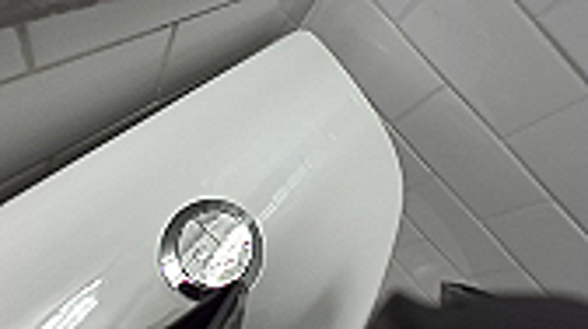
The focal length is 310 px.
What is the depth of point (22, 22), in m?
0.12
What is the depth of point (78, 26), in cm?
14.6
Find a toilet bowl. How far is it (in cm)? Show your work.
Location: (271, 141)
Edges: (47, 180), (400, 180)
Apparent size = 400 − 47 = 353 px
True size ≈ 29.5 cm
Depth = focal length × true size ÷ apparent size = 310 × 29.5 ÷ 353 = 25.9 cm
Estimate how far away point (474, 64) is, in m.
0.33
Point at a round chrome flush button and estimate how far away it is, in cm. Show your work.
Location: (211, 243)
Edges: (162, 245), (260, 245)
Apparent size = 260 − 162 = 98 px
True size ≈ 6.7 cm
Depth = focal length × true size ÷ apparent size = 310 × 6.7 ÷ 98 = 21.2 cm
